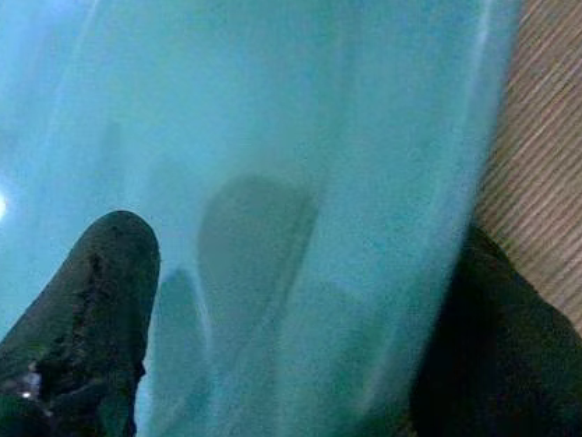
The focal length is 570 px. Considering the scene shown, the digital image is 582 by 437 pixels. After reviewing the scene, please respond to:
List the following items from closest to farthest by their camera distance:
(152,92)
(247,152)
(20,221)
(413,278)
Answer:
(413,278) < (247,152) < (152,92) < (20,221)

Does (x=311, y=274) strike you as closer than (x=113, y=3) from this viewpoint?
Yes

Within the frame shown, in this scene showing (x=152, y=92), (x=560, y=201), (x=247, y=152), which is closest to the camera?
(x=560, y=201)

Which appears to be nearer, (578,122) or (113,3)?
(578,122)

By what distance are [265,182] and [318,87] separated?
20mm

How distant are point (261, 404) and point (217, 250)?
0.154 ft

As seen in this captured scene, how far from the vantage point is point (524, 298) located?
71 millimetres

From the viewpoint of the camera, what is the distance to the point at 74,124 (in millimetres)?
177

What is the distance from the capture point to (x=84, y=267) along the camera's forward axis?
0.241ft

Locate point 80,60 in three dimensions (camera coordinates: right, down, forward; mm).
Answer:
(-72, -54, 186)

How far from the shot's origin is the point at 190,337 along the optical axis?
0.109 metres

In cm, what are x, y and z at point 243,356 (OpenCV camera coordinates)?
(-0.8, 2.3, 9.7)

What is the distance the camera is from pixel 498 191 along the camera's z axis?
0.093 m

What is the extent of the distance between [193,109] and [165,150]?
0.012 metres

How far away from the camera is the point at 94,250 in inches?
3.05

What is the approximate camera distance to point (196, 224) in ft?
0.384

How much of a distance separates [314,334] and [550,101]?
56 mm

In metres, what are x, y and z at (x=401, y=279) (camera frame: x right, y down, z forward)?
(0.012, 0.007, 0.064)

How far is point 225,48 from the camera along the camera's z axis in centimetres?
12.3

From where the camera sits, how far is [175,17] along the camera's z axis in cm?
14.4

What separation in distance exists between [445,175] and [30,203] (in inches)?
6.43

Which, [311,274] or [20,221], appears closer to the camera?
[311,274]

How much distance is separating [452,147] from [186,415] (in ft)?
0.224
